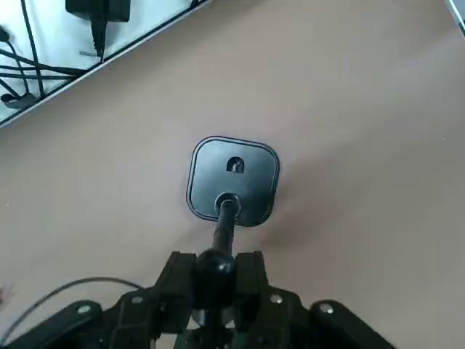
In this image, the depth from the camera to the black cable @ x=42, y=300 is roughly 423 mm.
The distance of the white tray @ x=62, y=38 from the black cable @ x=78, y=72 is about 55 mm.
